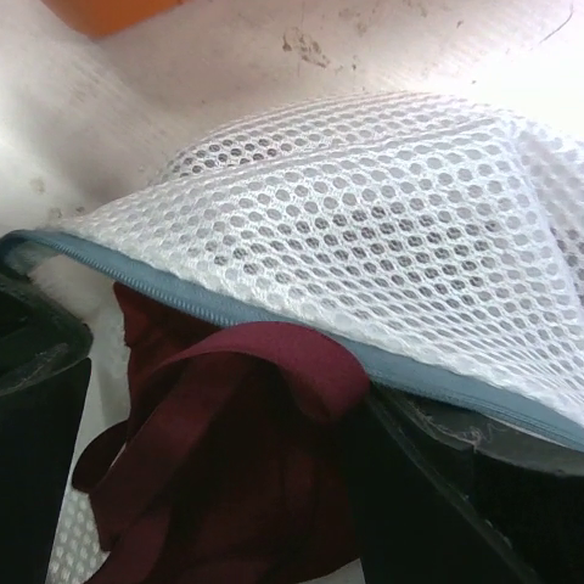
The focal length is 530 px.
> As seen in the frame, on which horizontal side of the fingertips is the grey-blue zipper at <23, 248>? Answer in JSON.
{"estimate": "left"}
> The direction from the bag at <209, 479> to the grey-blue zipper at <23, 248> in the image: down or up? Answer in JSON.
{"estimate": "up"}
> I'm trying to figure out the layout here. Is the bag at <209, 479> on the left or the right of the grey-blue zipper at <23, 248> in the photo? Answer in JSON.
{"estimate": "right"}
